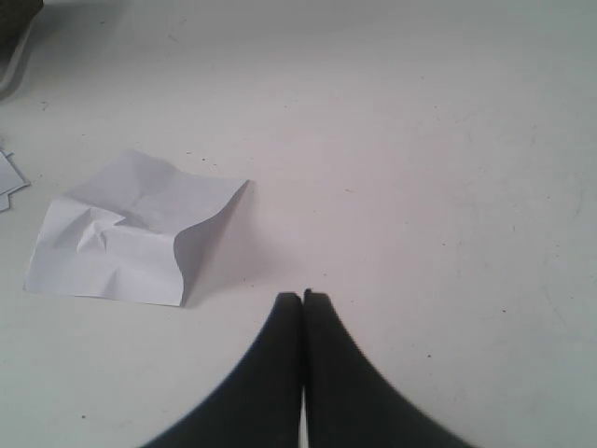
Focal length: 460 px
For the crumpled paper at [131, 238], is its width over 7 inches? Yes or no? No
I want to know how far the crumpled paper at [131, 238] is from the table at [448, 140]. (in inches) 10.1 inches
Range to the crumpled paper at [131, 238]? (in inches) 11.1 inches
